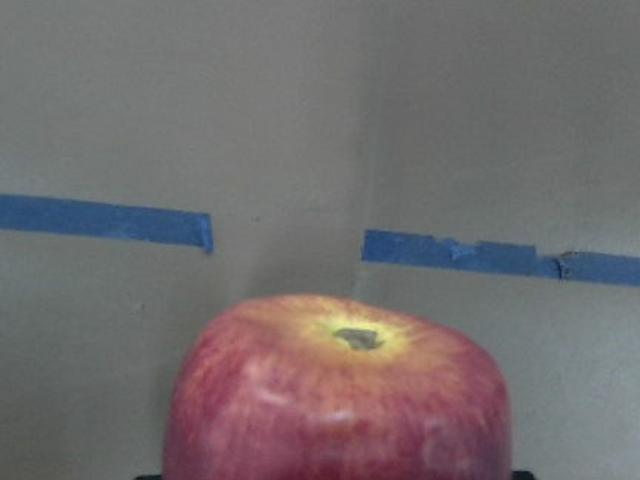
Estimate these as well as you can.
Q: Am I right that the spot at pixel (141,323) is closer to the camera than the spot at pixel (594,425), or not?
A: Yes
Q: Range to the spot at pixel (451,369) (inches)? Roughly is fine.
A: 7
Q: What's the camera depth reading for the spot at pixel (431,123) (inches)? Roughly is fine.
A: 9
